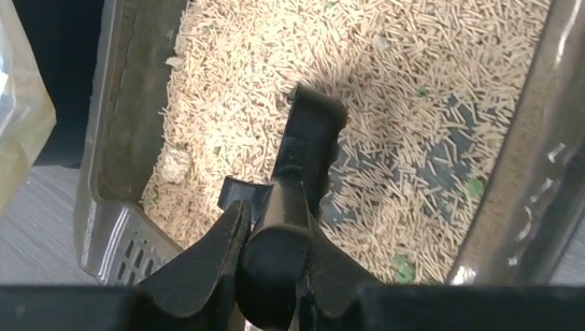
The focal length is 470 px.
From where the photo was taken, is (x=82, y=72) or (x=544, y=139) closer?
(x=544, y=139)

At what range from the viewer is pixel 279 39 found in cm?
28.2

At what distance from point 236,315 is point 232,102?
0.221 m

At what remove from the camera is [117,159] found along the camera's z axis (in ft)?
0.980

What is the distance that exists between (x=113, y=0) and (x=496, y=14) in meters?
0.197

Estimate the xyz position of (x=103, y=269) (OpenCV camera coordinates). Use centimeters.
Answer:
(-11.9, 6.5, 29.0)

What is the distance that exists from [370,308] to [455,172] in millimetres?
216

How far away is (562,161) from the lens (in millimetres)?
155

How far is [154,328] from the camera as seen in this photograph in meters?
0.043

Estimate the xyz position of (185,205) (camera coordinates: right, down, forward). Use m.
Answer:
(-0.076, 0.028, 0.328)

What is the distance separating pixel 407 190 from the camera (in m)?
0.250

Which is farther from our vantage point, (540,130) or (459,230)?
(459,230)

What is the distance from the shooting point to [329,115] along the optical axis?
20.0 cm

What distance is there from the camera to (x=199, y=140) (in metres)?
0.318

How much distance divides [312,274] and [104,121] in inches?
8.83

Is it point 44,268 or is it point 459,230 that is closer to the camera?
point 459,230

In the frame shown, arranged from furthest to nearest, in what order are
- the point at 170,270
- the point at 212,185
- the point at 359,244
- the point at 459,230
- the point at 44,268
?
the point at 44,268
the point at 212,185
the point at 359,244
the point at 459,230
the point at 170,270

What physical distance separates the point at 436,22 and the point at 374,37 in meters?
0.033

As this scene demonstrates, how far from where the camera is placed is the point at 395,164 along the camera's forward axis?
25.3 cm

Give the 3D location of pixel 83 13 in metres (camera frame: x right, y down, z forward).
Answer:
(-0.144, -0.105, 0.312)

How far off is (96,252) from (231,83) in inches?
5.41

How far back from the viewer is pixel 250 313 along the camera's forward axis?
97mm

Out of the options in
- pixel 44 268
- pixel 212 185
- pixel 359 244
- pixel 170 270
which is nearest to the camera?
pixel 170 270
